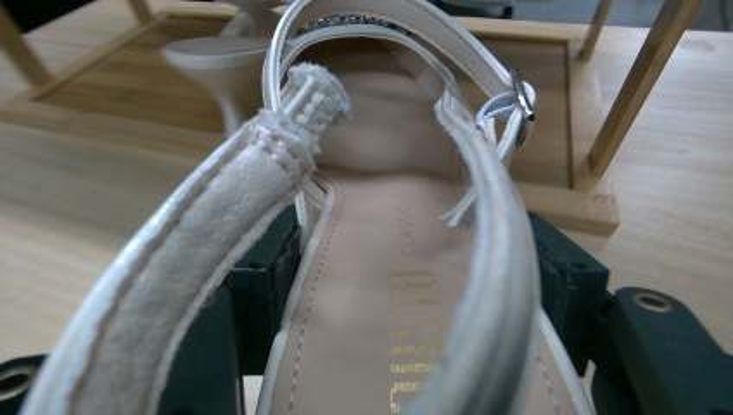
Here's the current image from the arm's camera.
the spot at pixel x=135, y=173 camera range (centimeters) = 25.5
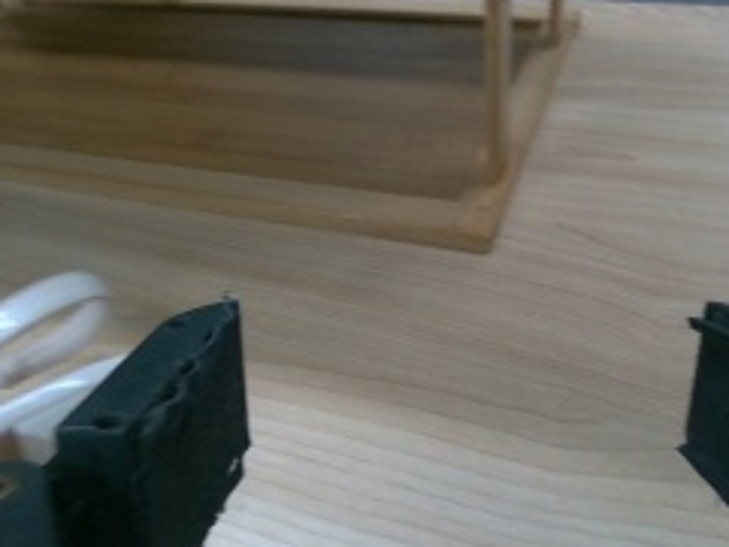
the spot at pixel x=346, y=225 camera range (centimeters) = 30.0
